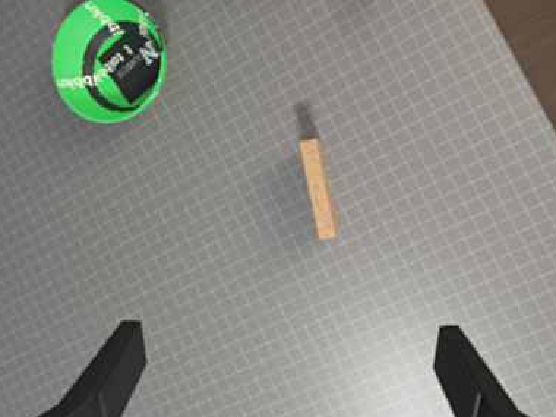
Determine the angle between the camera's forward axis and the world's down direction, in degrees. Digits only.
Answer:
14
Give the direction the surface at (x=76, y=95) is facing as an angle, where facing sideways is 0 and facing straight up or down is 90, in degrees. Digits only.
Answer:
27
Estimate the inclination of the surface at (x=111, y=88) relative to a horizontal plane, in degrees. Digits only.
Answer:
0
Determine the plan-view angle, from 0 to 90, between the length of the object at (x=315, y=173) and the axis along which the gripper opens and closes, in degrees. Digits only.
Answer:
77
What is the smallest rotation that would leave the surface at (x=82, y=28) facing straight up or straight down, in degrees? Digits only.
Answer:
62
